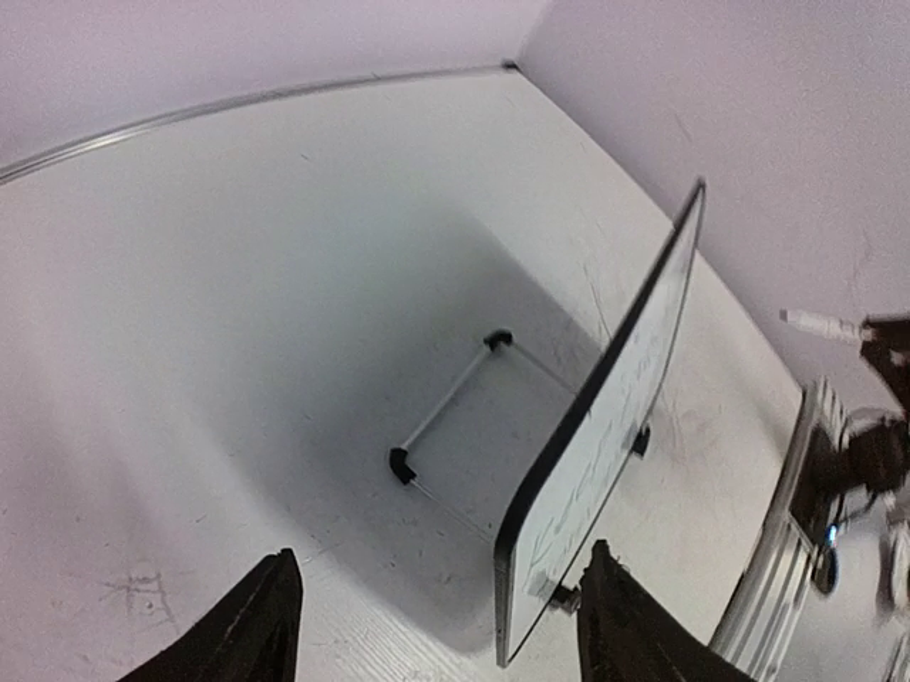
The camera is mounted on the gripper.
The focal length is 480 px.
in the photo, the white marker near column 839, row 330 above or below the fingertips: above
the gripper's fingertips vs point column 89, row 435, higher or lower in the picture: lower
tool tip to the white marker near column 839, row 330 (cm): 27.2
